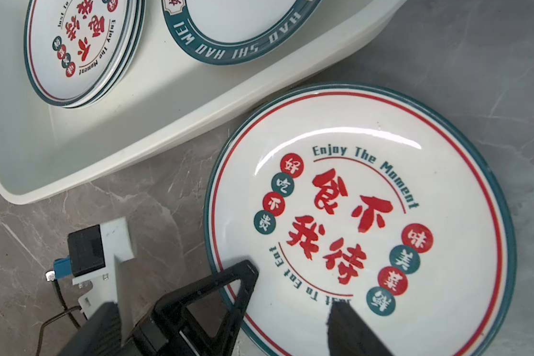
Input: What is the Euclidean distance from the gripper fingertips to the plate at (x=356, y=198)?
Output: Around 17.7 centimetres to the plate at (x=356, y=198).
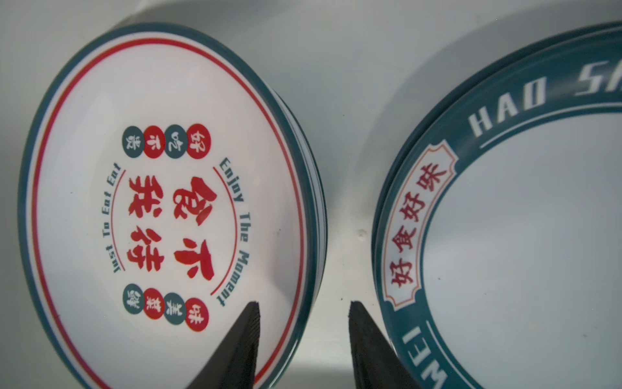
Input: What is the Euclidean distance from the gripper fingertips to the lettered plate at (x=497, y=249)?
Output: Around 9.5 centimetres to the lettered plate at (x=497, y=249).
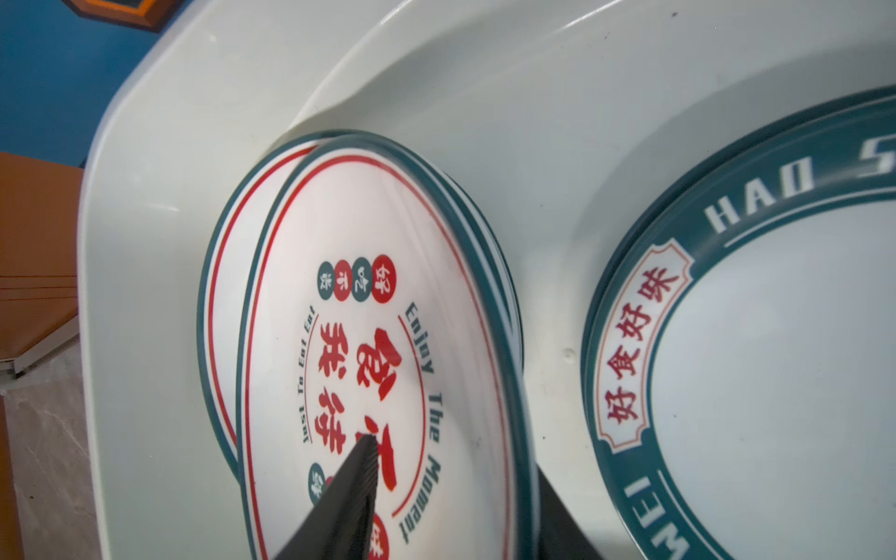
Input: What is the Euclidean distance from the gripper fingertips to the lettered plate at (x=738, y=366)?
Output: Around 11.3 centimetres to the lettered plate at (x=738, y=366).
